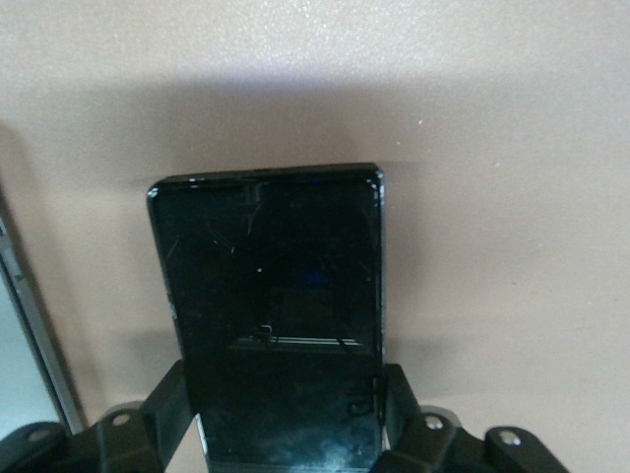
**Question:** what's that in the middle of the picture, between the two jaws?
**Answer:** a black phone

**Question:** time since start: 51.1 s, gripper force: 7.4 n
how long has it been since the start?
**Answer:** 51.1 s

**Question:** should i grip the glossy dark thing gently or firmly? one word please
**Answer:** gently

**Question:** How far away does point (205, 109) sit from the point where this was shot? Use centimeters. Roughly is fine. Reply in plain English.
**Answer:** In this image, the depth of point (205, 109) is roughly 12 cm.

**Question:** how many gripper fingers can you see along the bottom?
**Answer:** there are two gripper fingers.

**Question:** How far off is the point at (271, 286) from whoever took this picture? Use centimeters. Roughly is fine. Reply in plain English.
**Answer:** From the lens, the point at (271, 286) is about 12 cm away.

